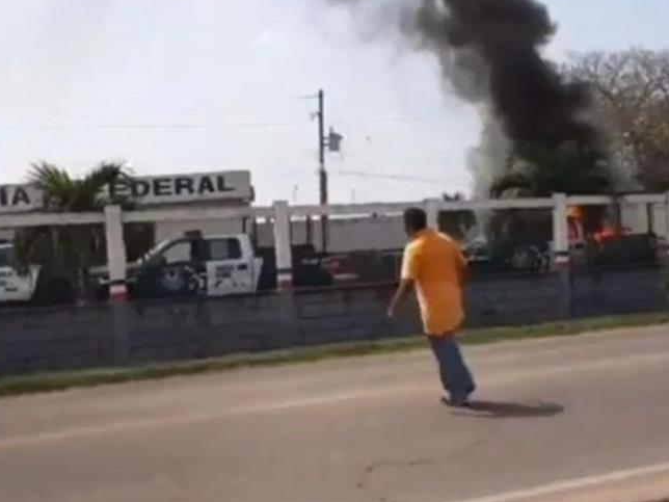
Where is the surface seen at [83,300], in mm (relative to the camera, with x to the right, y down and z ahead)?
(-3449, 686, 19869)

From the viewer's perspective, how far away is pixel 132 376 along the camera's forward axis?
50.1ft

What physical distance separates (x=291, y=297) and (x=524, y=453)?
11.3 meters

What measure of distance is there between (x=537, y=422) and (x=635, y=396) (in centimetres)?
151

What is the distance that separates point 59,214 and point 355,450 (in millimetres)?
11660

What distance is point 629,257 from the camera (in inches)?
946

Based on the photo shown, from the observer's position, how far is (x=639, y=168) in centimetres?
2169

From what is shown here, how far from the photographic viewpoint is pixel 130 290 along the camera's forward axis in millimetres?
21124

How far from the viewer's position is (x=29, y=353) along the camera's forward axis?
1825 cm

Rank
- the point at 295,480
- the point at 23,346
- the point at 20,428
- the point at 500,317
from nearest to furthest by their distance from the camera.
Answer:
the point at 295,480 < the point at 20,428 < the point at 23,346 < the point at 500,317

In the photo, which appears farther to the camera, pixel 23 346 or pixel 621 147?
pixel 621 147

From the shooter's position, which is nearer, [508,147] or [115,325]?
[115,325]

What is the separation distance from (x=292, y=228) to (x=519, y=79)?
13.3ft

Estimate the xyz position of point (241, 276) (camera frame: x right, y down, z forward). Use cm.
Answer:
(-151, 42, 2345)

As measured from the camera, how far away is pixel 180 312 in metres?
19.2

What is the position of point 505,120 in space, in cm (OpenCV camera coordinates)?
(268, -206, 2277)

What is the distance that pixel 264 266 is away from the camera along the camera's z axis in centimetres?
2371

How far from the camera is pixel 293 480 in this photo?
323 inches

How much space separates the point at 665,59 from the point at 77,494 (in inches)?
460

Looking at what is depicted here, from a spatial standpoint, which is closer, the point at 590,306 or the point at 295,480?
the point at 295,480

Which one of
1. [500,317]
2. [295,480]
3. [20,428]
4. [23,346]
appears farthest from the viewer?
[500,317]

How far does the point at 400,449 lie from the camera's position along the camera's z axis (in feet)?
29.6

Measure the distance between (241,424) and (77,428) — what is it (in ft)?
4.18
